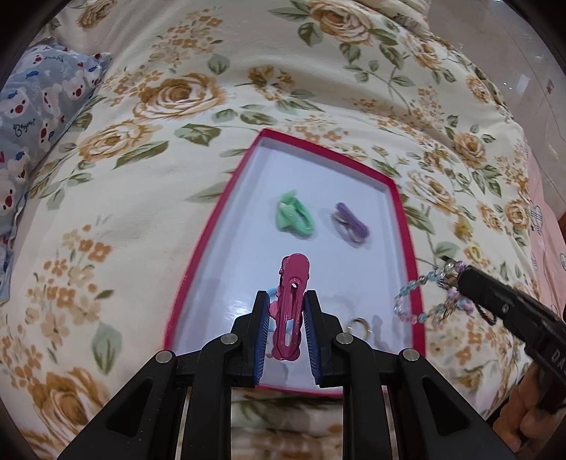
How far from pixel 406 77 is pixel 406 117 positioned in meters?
0.121

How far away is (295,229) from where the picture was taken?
223 millimetres

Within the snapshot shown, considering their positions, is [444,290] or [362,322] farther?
[444,290]

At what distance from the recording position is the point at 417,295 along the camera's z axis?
194 mm

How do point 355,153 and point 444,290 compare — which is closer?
point 444,290

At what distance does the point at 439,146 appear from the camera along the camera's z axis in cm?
49.3

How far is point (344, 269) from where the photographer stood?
214 millimetres

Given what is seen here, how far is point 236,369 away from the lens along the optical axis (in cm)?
6.8

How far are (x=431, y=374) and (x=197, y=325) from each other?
0.502 feet

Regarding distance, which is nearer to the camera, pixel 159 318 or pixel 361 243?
pixel 159 318

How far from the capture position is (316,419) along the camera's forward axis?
12.9 centimetres

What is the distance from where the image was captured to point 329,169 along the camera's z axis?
299mm

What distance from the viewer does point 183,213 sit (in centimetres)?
20.9

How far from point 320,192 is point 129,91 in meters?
0.439

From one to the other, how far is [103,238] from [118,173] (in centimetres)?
10.9

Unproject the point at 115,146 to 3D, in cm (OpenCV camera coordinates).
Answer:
(-28.5, -16.0, 25.3)

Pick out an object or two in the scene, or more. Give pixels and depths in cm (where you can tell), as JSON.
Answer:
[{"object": "green hair tie", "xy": [294, 215]}, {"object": "beaded bracelet", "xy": [429, 297]}, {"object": "red-rimmed tray", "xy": [396, 197], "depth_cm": 28.2}, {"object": "metal ring", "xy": [357, 325]}, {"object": "pink hair clip", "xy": [291, 304], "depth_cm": 11.3}, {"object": "purple clip", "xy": [350, 222], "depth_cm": 23.5}]

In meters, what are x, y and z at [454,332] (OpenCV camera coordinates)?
(0.211, 0.114, 0.196)
